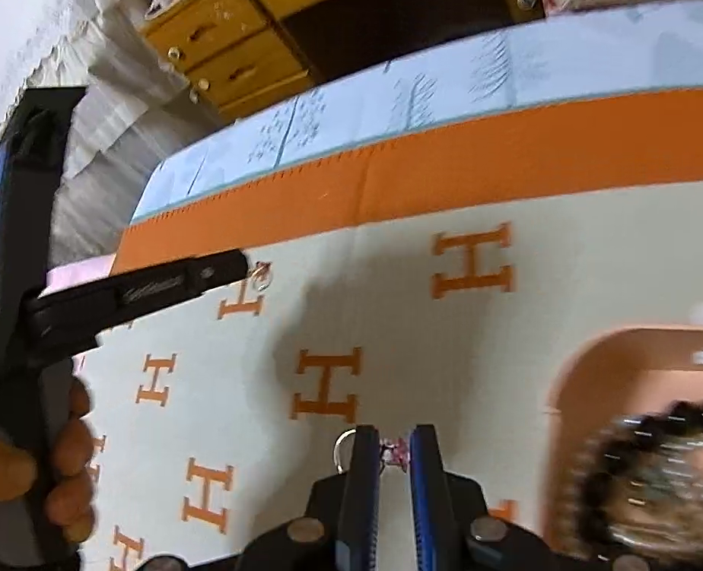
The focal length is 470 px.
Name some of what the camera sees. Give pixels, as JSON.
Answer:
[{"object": "black bead bracelet", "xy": [696, 413]}]

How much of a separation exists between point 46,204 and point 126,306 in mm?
52

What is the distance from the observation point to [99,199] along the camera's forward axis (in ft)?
4.922

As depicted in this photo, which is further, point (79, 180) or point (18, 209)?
point (79, 180)

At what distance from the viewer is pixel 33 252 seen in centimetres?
14.4

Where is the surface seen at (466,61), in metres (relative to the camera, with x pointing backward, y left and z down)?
(-0.347, -0.092, -0.188)

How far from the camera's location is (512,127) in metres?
0.285

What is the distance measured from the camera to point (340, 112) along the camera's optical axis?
39.7 cm

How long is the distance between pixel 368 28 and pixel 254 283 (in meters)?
1.090

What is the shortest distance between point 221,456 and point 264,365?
6.7 cm

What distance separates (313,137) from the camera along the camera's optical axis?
398 mm

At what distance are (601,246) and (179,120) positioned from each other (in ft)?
4.239

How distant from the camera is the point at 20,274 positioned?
0.455ft

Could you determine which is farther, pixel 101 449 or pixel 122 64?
pixel 122 64

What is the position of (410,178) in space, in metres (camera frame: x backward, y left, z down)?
(-0.308, -0.039, -0.073)

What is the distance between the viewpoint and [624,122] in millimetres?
241

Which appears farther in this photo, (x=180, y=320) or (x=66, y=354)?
(x=180, y=320)

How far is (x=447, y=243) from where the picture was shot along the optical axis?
0.876 ft
